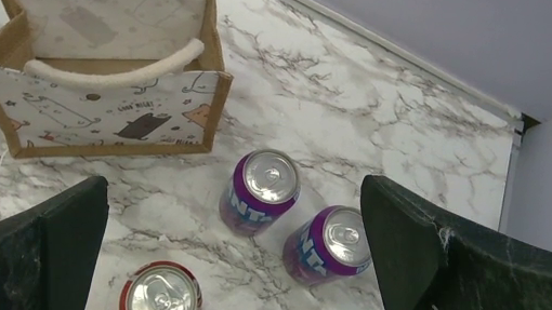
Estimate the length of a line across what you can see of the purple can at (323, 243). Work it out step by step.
Physical span ≈ 6.0 cm
Opposite edges: (316, 215), (332, 279)
Span in pixels = √((332 - 316)² + (279 - 215)²) = 66 px
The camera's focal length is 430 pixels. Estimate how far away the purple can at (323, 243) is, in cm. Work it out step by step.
Distance = focal length · physical span / span in pixels = 430 · 6.0 / 66 = 39.1 cm
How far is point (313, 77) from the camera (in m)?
0.60
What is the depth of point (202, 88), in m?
0.40
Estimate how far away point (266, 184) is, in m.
0.39
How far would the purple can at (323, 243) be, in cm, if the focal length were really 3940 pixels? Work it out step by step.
Distance = focal length · physical span / span in pixels = 3940 · 6.0 / 66 = 358.2 cm
